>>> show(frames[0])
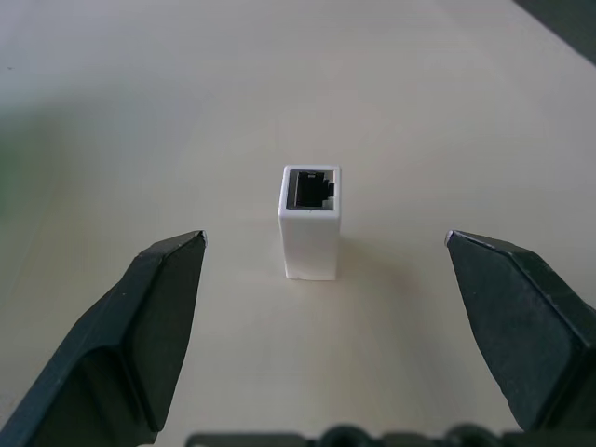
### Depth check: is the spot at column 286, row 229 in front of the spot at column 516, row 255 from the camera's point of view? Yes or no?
no

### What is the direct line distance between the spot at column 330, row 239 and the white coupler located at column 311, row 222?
0.010 metres

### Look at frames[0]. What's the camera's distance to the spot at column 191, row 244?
0.092 metres

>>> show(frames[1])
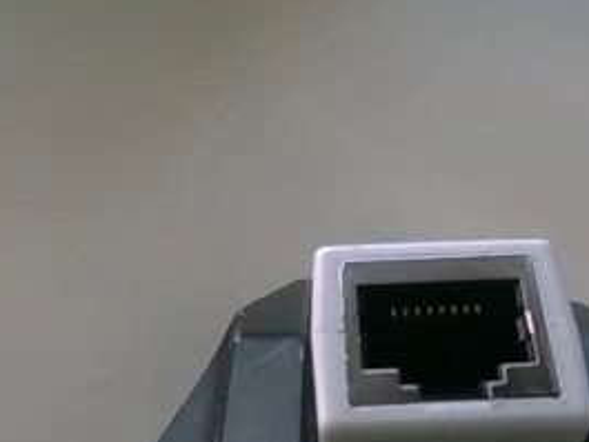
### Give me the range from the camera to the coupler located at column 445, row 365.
0.076 metres

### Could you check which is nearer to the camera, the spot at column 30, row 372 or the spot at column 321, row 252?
the spot at column 321, row 252

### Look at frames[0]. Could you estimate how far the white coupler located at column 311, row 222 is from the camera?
0.115 metres

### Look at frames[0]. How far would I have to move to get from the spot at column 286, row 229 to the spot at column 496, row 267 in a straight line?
0.061 metres

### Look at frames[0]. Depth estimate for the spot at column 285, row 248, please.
0.123 metres

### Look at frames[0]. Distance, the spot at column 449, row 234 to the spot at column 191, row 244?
0.070 metres

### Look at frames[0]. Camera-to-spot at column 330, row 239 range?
0.119 metres

